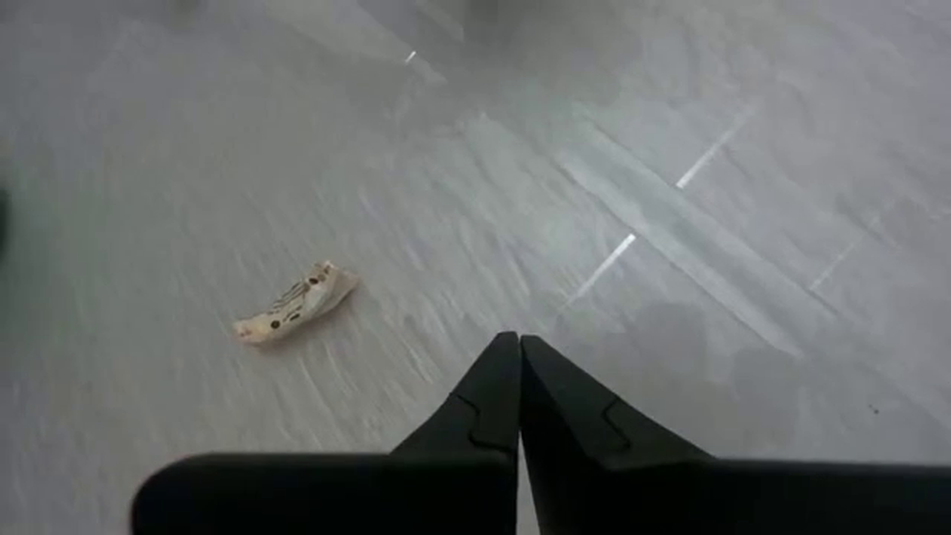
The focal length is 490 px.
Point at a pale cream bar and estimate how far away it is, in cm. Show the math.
Position in the image: (291, 303)
Opposite edges: (245, 343), (347, 270)
Size in the image = sqrt((347 - 245)**2 + (343 - 270)**2) = 125 px
Actual size ~ 7.1 cm
Depth = focal length * actual size / size in the image = 490 * 7.1 / 125 = 27.8 cm
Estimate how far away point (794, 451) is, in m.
0.186
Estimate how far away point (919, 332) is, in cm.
17.6
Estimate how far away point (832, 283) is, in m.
0.188
